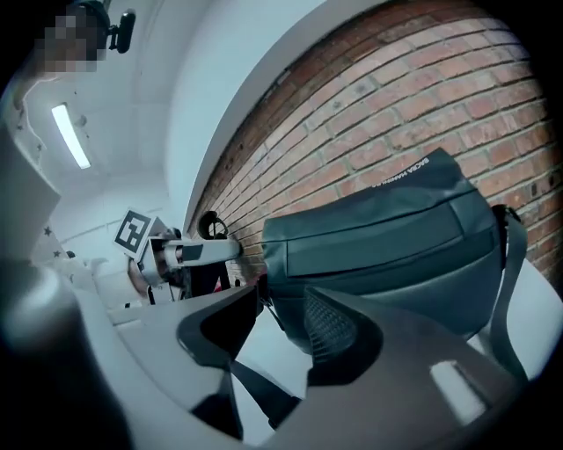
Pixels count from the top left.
Distance from camera: which is greater, the spot at pixel column 197, row 215 or the black bag located at column 388, row 237?
spot at pixel column 197, row 215
Is the camera closer to the spot at pixel column 371, row 228 than to the spot at pixel column 188, row 209?
yes
Camera distance of the spot at pixel column 338, row 272 (mm)? Digits only.
137
Give the depth of the spot at pixel column 348, row 183 relative to the camera. I need it in mm. Digits only.
343
Quick one: depth of the spot at pixel column 307, row 247 (mm)? Digits only.
168
Range to the spot at pixel column 373, row 112 (mm)? Digits only.
237
